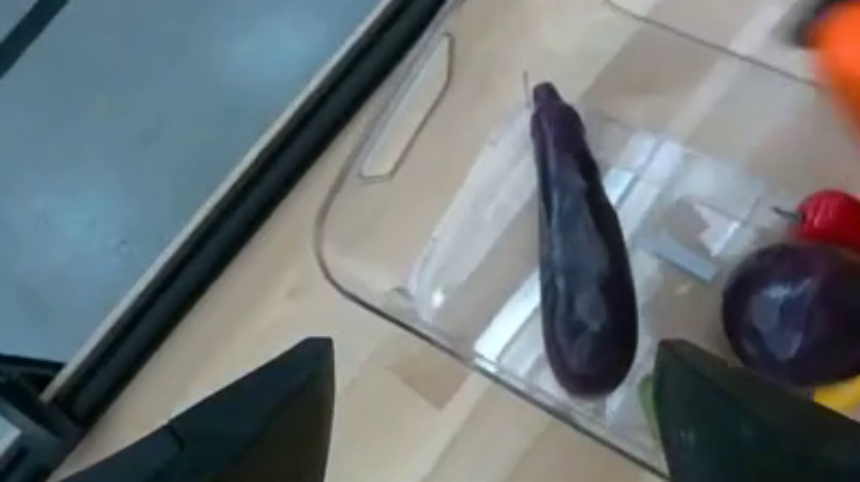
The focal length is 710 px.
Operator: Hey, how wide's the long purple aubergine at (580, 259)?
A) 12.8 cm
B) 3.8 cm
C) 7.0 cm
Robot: B)
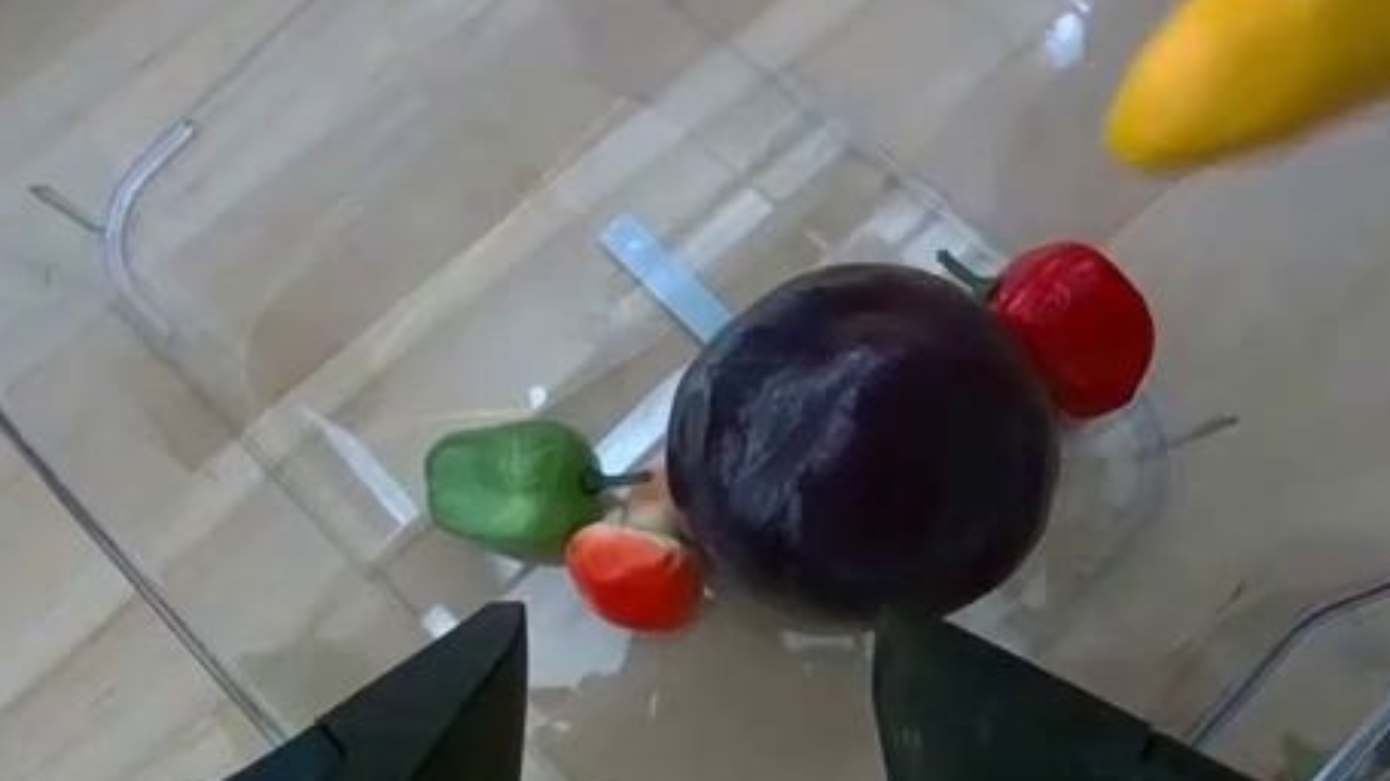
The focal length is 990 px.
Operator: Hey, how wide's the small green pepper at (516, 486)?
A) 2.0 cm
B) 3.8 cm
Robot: B)
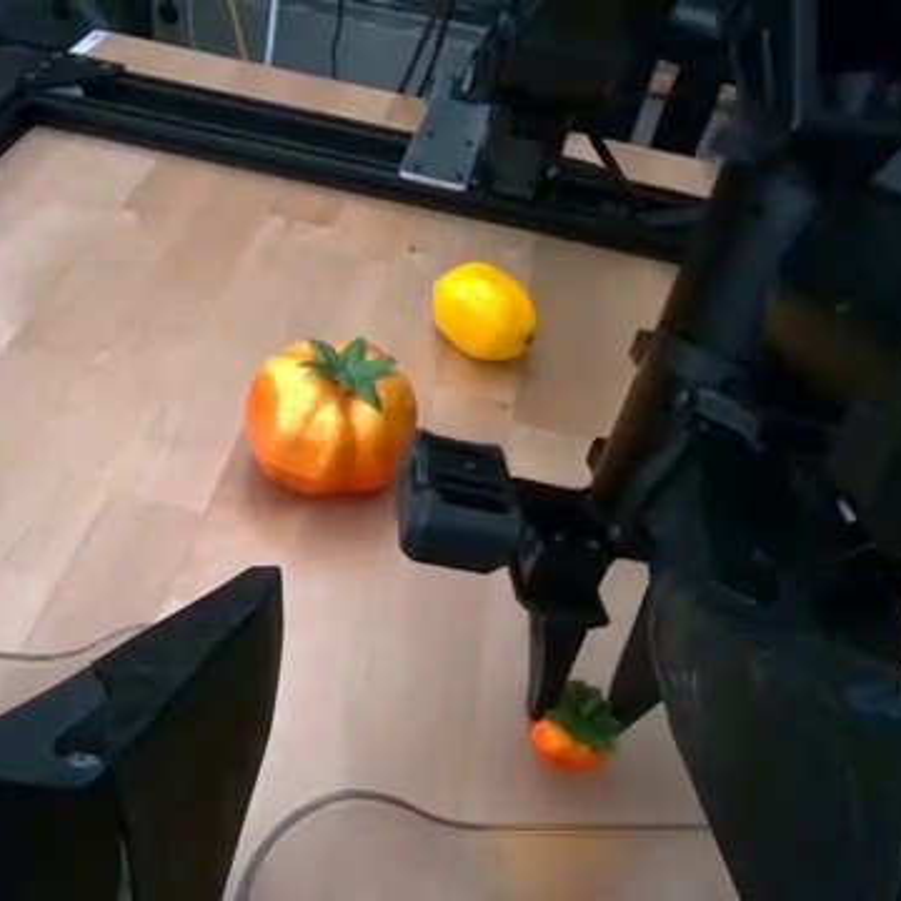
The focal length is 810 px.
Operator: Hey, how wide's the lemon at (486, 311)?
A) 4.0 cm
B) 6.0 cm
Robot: B)
